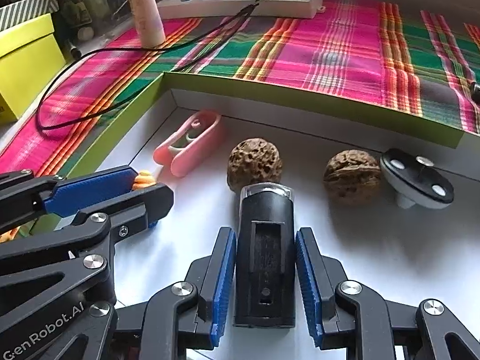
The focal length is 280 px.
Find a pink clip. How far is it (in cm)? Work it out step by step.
Position in the image: (200, 133)
Edge pixels: (179, 129), (206, 158)
Apparent size = sqrt((206 - 179)^2 + (158 - 129)^2) = 40 px
Physical size: about 2.6 cm
Depth = focal length * physical size / apparent size = 280 * 2.6 / 40 = 18.2 cm
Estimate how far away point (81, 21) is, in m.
0.383
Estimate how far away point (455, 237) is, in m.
0.121
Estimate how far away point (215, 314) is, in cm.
7.2
